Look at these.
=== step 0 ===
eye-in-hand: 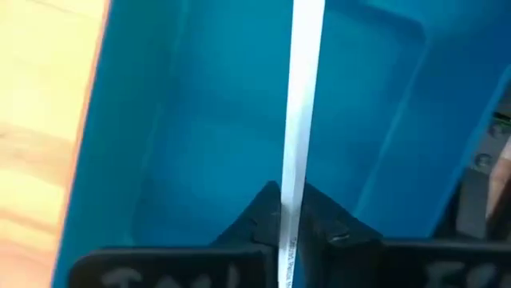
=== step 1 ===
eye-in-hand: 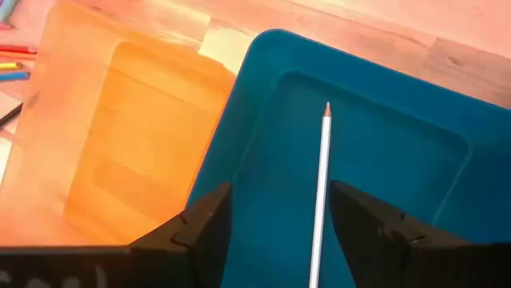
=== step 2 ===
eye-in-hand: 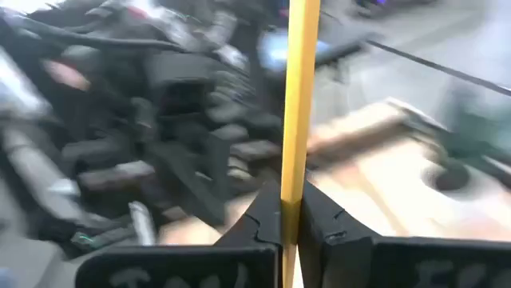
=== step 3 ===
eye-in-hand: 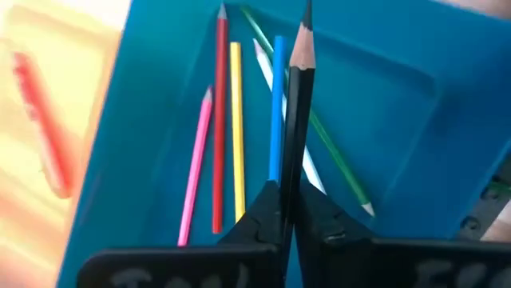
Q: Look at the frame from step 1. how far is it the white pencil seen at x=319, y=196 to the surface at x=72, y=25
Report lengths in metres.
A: 0.337 metres
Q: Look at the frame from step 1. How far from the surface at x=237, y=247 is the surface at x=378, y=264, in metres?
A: 0.203 metres
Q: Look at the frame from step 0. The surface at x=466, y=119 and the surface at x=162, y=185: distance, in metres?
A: 0.211 metres
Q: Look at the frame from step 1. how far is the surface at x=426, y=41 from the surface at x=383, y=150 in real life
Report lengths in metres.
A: 0.093 metres
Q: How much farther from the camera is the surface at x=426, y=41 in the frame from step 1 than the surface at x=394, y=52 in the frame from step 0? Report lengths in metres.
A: 0.031 metres
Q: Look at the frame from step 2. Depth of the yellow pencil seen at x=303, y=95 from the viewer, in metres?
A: 0.071 metres
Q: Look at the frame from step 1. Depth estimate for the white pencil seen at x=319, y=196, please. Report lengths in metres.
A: 0.230 metres
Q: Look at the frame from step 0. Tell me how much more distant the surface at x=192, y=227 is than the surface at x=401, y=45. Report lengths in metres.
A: 0.029 metres
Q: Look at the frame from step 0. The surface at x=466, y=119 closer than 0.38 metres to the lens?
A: yes
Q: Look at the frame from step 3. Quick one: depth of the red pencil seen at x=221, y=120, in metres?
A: 0.193 metres
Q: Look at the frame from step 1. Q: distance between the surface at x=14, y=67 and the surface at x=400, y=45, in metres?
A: 0.440 metres
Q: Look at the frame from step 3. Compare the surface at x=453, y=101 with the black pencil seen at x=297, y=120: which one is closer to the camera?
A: the black pencil seen at x=297, y=120
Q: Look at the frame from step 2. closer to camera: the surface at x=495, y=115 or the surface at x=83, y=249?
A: the surface at x=495, y=115
